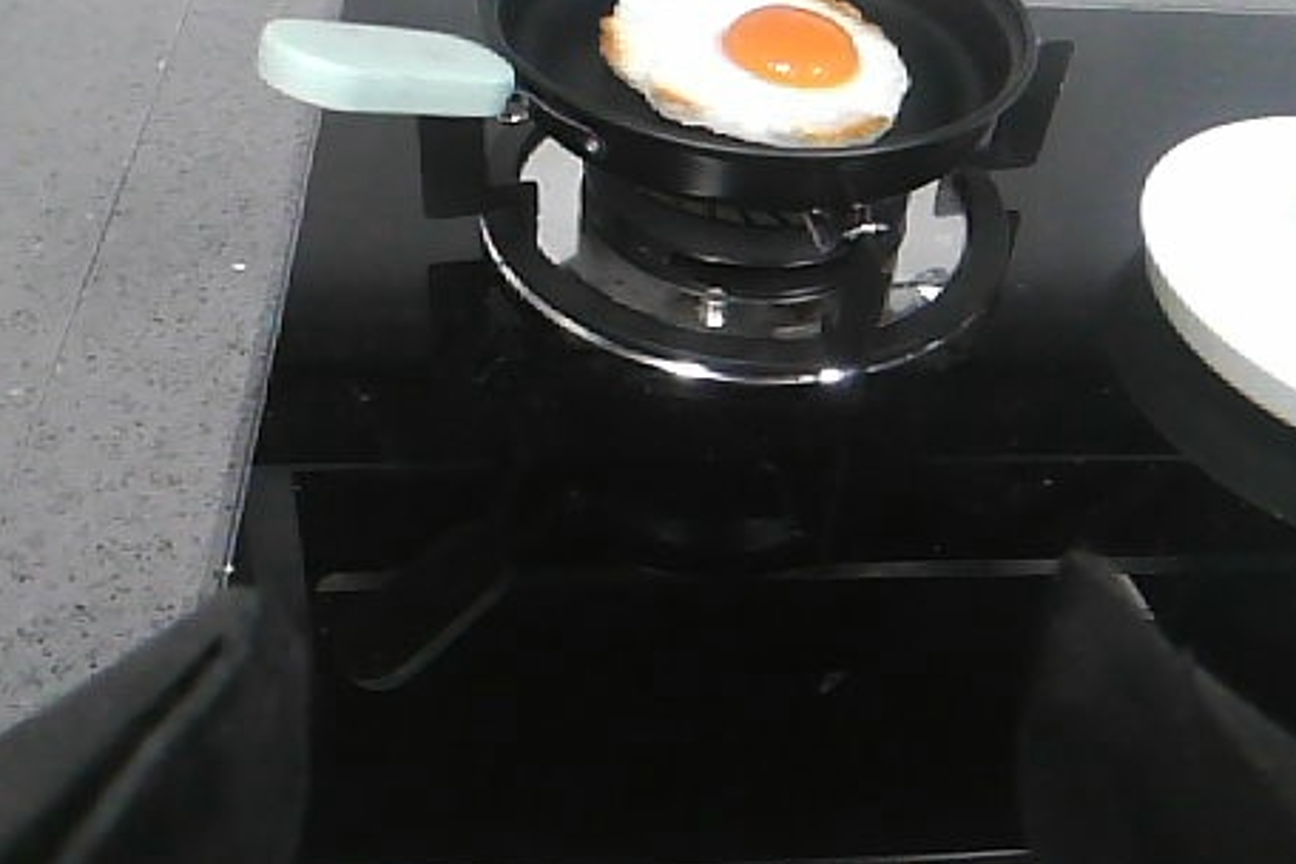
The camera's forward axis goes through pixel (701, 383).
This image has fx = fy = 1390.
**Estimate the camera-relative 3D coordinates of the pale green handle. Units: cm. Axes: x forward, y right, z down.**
(31.6, -7.7, -7.1)

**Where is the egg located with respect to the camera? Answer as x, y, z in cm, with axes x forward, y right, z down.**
(41.4, 1.3, -9.7)

